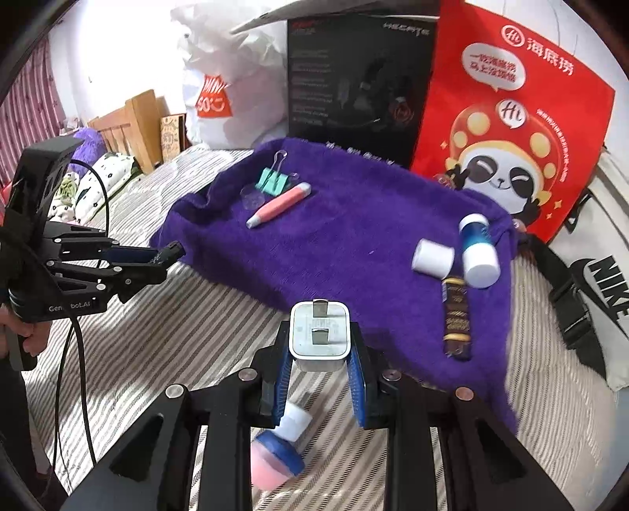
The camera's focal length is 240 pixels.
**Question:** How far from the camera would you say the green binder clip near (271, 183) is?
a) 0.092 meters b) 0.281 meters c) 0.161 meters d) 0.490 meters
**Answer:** b

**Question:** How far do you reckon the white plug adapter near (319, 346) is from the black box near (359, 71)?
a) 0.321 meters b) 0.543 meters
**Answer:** a

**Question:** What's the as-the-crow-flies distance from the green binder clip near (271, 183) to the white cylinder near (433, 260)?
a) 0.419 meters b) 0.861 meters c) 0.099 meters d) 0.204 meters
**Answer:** d

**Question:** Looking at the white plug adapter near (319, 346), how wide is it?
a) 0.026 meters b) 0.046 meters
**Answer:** a

